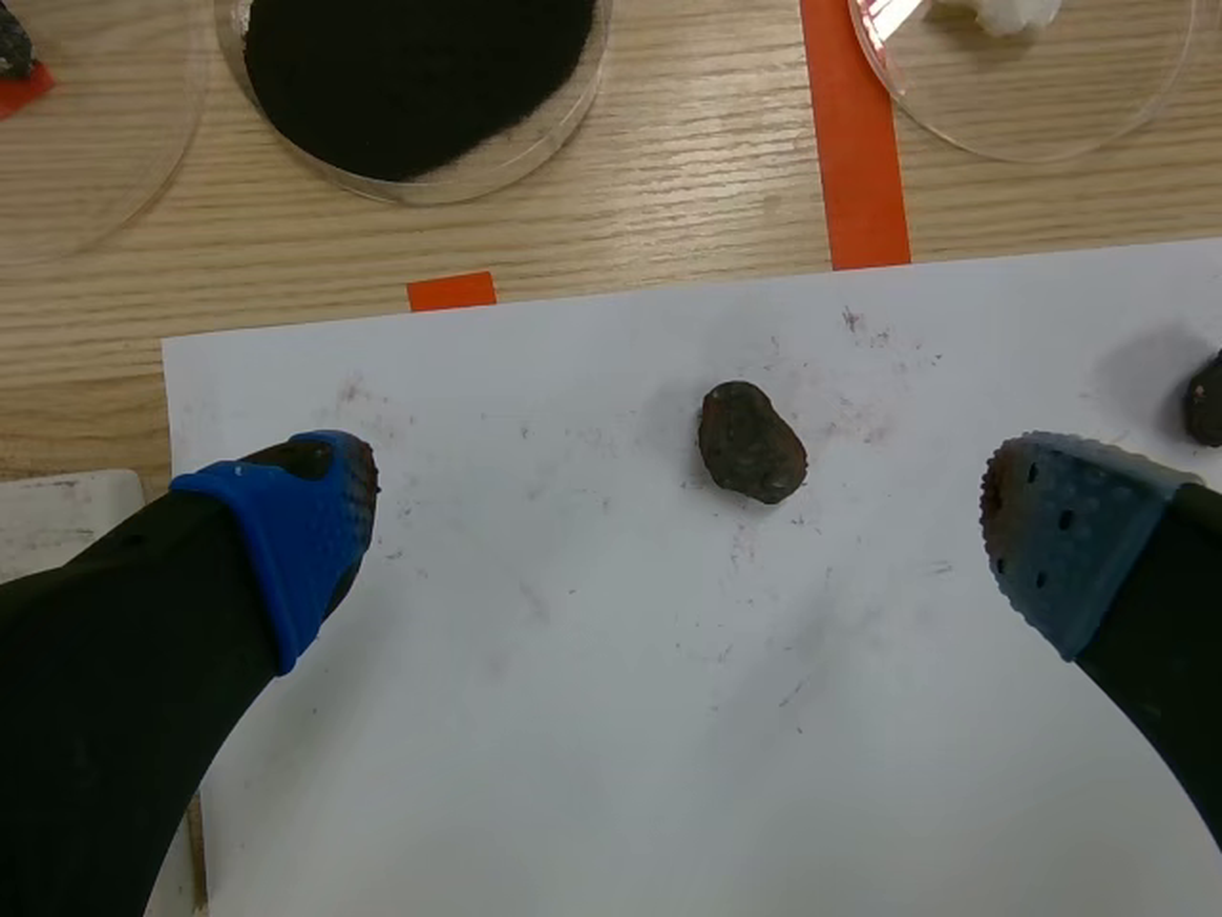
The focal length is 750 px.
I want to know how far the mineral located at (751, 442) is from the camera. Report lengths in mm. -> 155 mm
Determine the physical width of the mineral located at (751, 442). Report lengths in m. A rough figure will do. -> 0.03 m
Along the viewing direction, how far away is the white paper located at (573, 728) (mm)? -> 175 mm
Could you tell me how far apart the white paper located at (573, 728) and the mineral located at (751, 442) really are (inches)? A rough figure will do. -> 3 in
